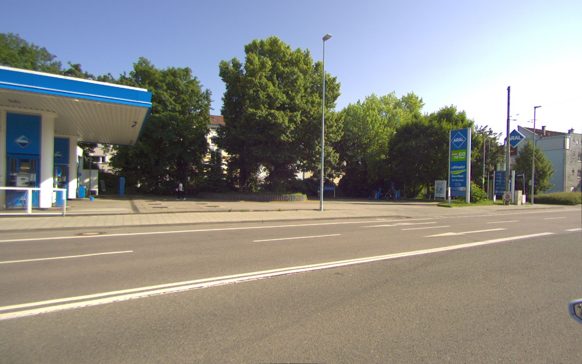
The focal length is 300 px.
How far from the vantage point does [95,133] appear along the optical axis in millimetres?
22979

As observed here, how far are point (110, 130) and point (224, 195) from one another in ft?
36.7

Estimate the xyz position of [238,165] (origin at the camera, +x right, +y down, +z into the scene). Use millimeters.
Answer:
(-7296, -2409, 39524)

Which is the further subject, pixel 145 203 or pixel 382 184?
pixel 382 184

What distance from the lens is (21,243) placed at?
7.14m

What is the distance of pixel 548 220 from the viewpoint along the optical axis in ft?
45.8

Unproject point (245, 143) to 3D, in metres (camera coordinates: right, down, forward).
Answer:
(-5.30, -4.36, 33.55)

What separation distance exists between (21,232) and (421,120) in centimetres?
3577

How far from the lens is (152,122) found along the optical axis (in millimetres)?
32293

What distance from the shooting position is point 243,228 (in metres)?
9.98

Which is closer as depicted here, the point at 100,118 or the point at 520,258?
the point at 520,258

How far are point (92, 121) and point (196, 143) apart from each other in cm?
1727

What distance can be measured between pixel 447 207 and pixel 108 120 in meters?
23.5

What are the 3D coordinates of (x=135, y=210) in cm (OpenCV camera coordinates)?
(-705, 115, 1335)

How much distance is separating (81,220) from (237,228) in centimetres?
588

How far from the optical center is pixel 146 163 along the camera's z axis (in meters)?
34.5

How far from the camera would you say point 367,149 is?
41356mm

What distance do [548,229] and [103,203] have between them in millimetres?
21971

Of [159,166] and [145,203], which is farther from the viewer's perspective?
[159,166]

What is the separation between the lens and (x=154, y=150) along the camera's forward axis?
35.4 meters

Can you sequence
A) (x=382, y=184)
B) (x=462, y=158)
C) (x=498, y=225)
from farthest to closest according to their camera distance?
(x=382, y=184)
(x=462, y=158)
(x=498, y=225)

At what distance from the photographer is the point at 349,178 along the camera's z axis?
4443cm

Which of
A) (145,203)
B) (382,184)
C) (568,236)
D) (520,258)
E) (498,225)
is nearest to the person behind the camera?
(520,258)
